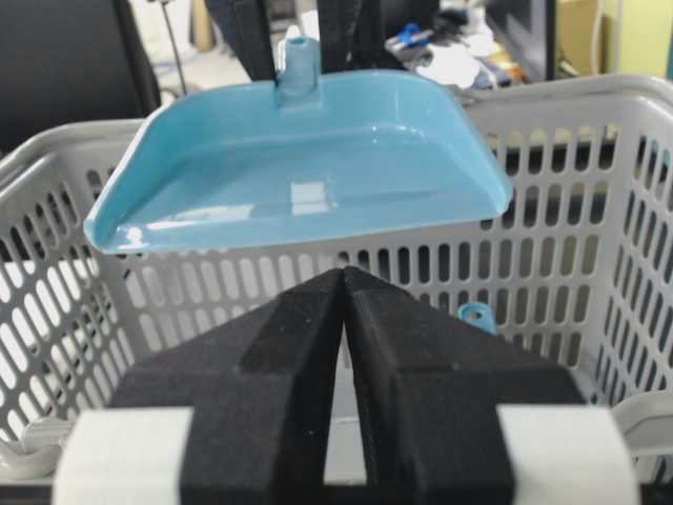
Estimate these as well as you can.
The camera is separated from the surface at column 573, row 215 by 43 centimetres.
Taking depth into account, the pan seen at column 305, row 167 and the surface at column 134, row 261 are 21 centimetres apart.
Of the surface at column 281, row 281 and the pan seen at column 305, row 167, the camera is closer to the pan seen at column 305, row 167.
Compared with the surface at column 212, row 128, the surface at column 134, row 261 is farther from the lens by 15 centimetres.
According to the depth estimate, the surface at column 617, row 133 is 40 centimetres from the camera.
